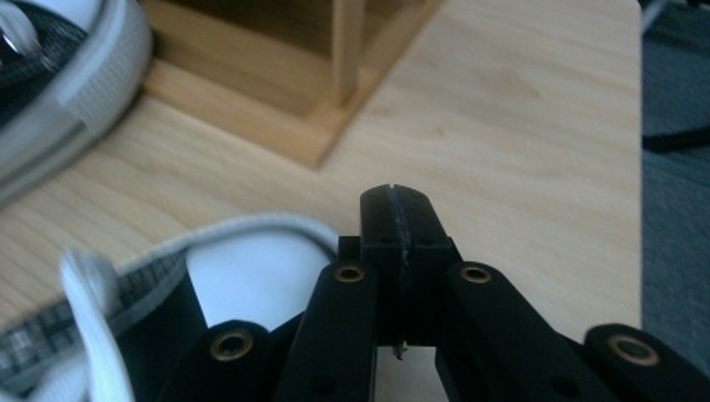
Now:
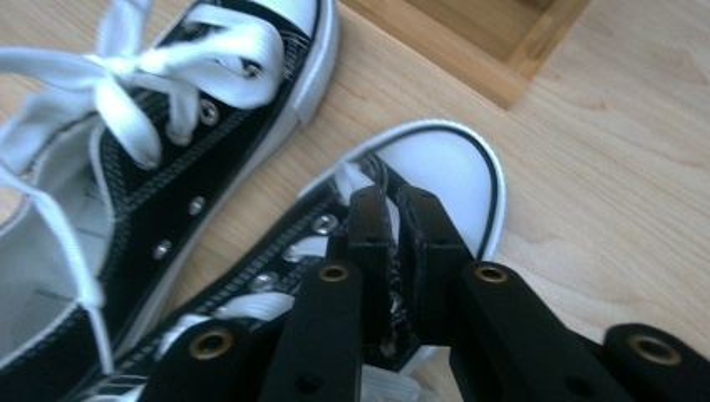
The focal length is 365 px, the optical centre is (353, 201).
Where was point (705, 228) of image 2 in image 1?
[582, 241]
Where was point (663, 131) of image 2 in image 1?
[510, 146]
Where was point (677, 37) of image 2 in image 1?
[499, 60]
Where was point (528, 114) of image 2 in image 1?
[357, 154]
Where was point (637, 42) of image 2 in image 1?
[462, 68]
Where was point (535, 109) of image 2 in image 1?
[364, 148]
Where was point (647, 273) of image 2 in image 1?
hidden
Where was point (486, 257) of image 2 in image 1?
hidden
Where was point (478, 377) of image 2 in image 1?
on the gripper
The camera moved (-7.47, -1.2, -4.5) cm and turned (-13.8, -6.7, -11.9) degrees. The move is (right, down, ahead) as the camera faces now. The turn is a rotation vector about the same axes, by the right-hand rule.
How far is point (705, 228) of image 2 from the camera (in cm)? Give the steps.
In image 1: (582, 241)
Lens distortion: small
Without the rotation = (582, 241) rotated by (13.8, 6.7, 11.9) degrees = (637, 207)
Shift in x = 637 - 705 = -68 px
Pixels from centre = 637 - 353 = 284 px
Depth = (focal length * move right - pixels from centre * move ahead) / shift = (365 * (-7.47) - 284 * (-4.5)) / (-68) = (-2726.55 - (-1278)) / (-68) = -1448.55 / (-68) = 21.3 cm
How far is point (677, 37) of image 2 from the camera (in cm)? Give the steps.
In image 1: (499, 60)
Lens distortion: small
Without the rotation = (499, 60) rotated by (13.8, 6.7, 11.9) degrees = (617, -20)
Shift in x = 617 - 677 = -60 px
Pixels from centre = 617 - 353 = 264 px
Depth = (focal length * move right - pixels from centre * move ahead) / shift = (365 * (-7.47) - 264 * (-4.5)) / (-60) = (-2726.55 - (-1188)) / (-60) = -1538.55 / (-60) = 25.6 cm
